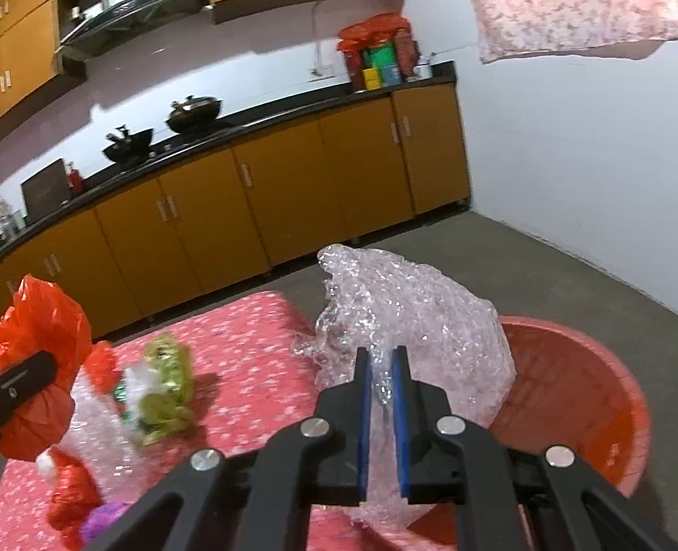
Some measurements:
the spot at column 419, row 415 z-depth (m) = 0.081
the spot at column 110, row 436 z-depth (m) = 0.252
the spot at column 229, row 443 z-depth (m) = 0.310
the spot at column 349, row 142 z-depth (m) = 1.602
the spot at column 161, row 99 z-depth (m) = 1.739
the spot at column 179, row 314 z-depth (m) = 1.701
